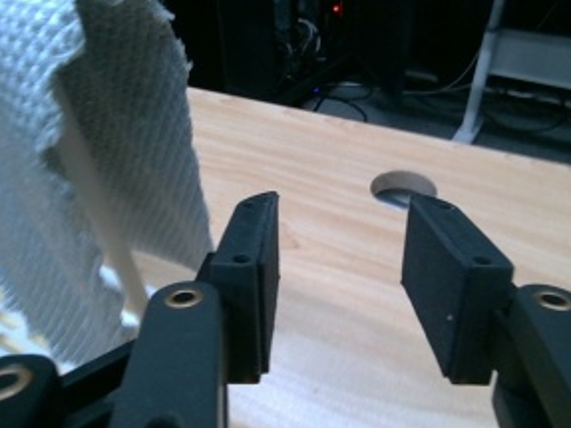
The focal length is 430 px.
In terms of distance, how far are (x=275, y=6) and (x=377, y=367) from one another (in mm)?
1583

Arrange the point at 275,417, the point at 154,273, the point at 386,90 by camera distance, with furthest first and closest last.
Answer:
the point at 386,90
the point at 154,273
the point at 275,417

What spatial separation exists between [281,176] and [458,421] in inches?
8.57

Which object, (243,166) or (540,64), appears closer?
(243,166)

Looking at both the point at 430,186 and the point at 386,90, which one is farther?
the point at 386,90

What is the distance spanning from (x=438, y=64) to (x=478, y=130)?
1.407 ft

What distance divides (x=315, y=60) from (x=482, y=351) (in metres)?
1.84

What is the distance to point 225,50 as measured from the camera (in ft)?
4.90

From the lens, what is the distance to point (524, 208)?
300 mm

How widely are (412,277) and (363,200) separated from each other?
224 mm

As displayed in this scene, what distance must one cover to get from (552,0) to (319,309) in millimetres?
1660

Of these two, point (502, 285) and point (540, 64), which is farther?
point (540, 64)

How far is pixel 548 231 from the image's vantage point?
28.0 cm

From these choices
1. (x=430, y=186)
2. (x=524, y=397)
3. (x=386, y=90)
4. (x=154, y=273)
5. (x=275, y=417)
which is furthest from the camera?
(x=386, y=90)

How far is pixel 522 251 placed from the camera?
0.27 m

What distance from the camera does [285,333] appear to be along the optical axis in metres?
0.23

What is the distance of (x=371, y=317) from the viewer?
0.784 feet

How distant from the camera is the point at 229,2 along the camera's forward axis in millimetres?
1400

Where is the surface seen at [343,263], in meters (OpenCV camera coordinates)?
(0.037, 0.031, 0.272)

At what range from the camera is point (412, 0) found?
131.4 cm

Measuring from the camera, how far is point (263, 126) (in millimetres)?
416

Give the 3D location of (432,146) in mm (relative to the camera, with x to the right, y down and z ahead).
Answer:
(129, -59, 371)

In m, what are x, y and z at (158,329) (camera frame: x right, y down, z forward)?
(-0.018, 0.017, 0.063)
